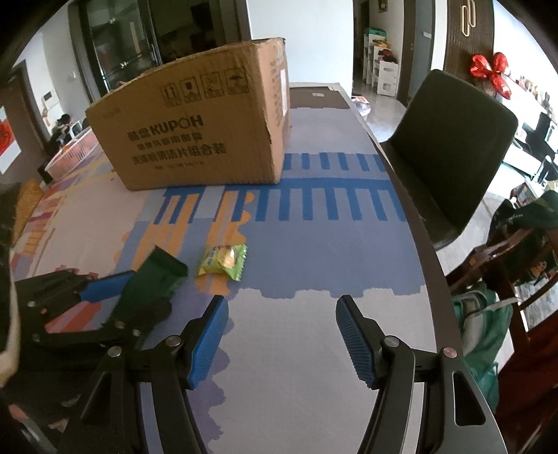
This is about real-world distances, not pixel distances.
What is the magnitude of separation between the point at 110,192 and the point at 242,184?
25.2 centimetres

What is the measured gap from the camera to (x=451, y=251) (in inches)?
37.07

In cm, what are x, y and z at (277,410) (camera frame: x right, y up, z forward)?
(-0.3, -11.1, 10.8)

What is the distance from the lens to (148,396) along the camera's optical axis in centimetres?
11.0

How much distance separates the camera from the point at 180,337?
0.08 meters

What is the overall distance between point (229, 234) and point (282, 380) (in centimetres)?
13.2

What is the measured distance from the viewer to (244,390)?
0.386 ft

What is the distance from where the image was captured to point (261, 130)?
0.561 feet

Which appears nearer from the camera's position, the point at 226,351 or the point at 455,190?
the point at 226,351

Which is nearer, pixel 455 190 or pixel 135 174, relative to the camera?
pixel 135 174

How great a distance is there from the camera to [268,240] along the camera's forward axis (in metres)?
0.19

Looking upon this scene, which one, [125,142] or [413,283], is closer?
[413,283]

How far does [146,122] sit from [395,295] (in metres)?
0.28

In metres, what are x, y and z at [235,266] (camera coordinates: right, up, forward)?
(-0.036, -0.020, 0.164)

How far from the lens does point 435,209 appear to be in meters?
0.49

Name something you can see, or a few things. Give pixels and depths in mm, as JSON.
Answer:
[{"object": "dark chair", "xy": [453, 146], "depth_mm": 385}, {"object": "big brown cardboard box", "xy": [195, 132], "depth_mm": 176}, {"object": "bench", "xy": [314, 251], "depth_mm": 177}, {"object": "green pack", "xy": [153, 283], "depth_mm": 140}, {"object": "small yellow-green snack", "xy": [223, 262], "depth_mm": 160}]

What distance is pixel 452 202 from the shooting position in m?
0.43

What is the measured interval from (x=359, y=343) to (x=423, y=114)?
69.8cm
